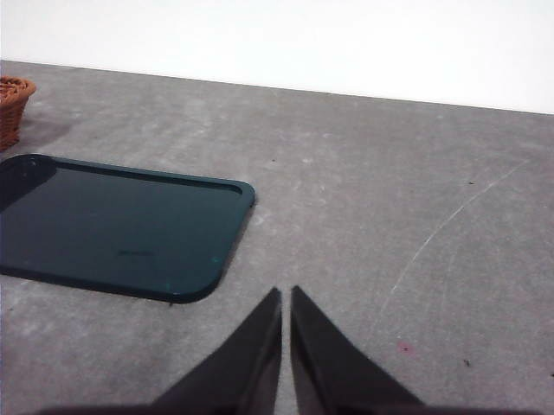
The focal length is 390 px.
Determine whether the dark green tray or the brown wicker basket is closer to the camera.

The dark green tray

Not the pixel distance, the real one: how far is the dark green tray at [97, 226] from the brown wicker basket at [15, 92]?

22.4 cm

